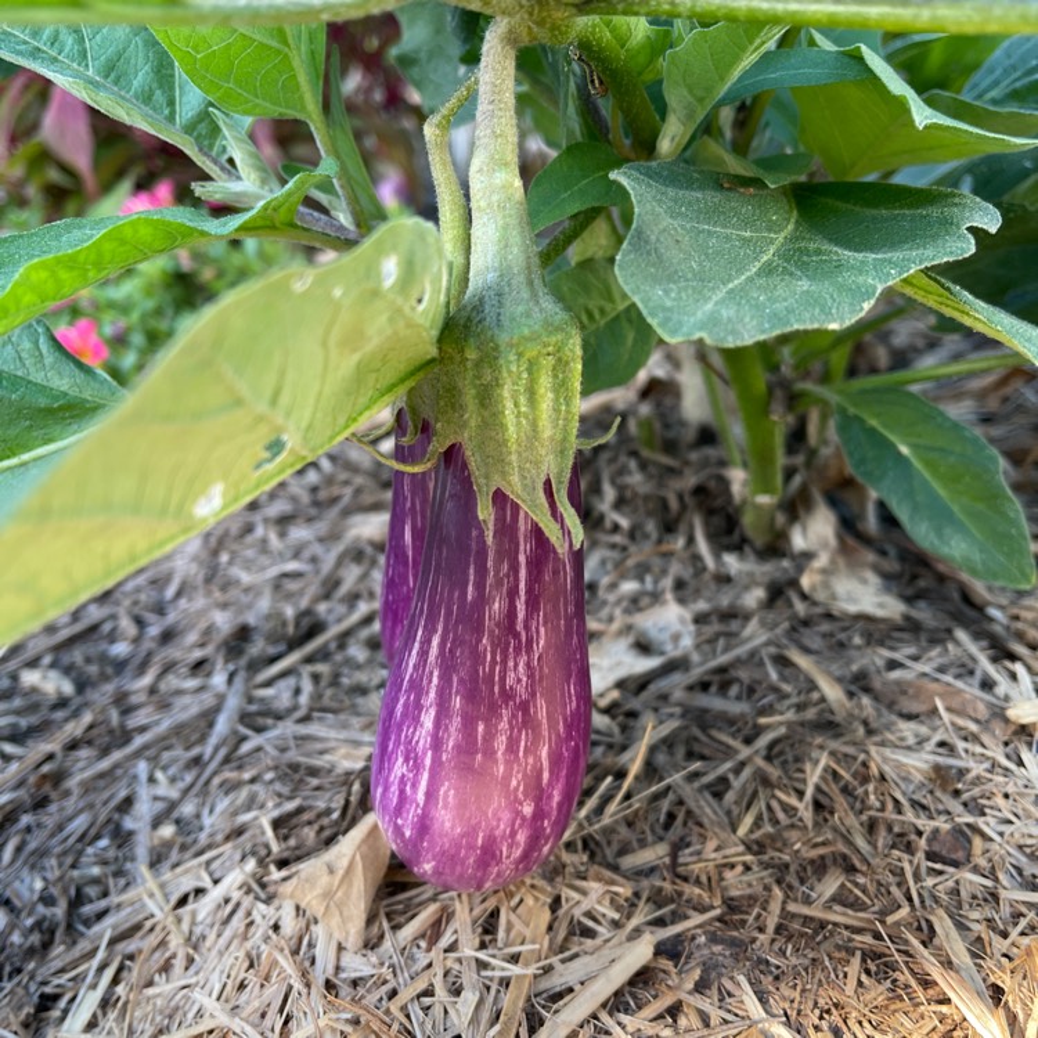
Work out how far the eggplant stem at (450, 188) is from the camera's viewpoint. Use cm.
34.3 cm
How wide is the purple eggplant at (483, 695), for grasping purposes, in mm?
52 mm
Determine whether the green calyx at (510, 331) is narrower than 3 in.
Yes
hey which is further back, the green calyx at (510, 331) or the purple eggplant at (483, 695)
The purple eggplant
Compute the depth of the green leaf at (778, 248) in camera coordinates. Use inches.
13.4 in
